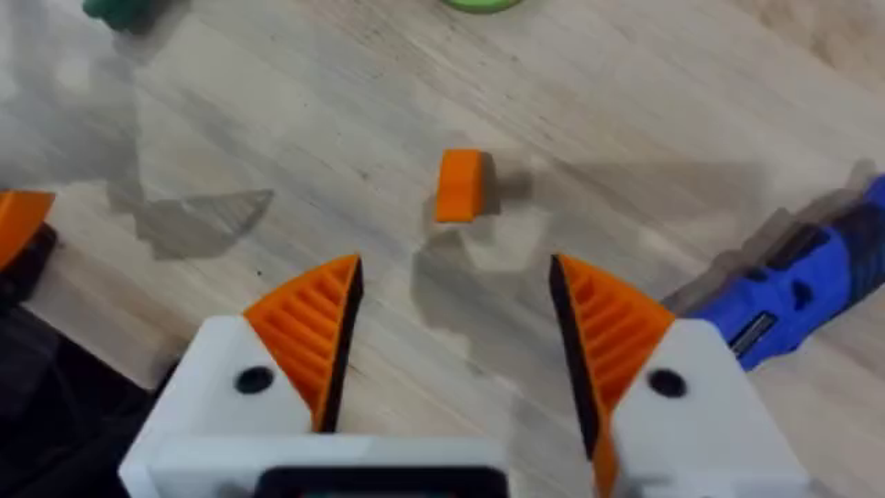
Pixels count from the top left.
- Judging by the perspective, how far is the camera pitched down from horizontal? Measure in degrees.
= 78
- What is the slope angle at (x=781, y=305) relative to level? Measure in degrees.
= 11
